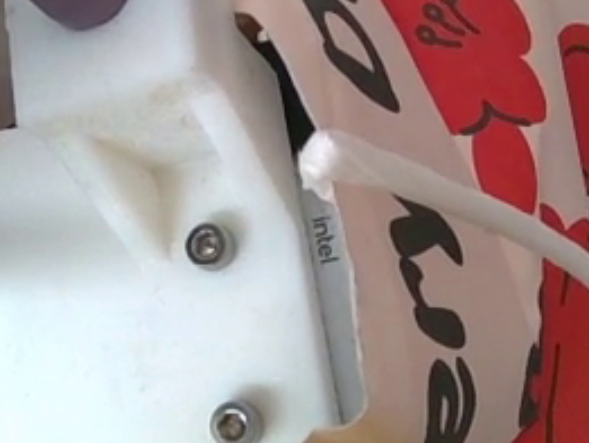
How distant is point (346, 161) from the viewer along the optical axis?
0.097 m

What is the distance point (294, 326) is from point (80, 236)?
29mm

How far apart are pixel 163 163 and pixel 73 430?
34 mm

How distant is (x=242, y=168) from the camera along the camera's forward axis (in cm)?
9.6

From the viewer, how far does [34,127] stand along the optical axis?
0.293 ft

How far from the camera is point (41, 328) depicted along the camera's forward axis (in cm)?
10.9

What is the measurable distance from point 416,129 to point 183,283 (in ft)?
0.127

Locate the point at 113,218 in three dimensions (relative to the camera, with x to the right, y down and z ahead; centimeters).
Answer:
(-2.0, 0.0, 10.0)

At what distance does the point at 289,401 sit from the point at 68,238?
0.112 feet

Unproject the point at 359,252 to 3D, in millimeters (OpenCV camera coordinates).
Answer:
(7, 3, 97)

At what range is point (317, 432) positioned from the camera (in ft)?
0.288

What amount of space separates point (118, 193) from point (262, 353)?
24mm

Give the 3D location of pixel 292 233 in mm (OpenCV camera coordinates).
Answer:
(0, 1, 98)

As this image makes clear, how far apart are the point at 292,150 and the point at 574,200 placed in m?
0.073

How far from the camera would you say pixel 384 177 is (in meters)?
0.101

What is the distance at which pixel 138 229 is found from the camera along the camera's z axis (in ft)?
0.329

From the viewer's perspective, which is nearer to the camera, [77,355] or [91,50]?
[91,50]

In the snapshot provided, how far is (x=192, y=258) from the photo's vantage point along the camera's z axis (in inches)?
3.93

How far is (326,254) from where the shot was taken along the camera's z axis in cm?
9.9
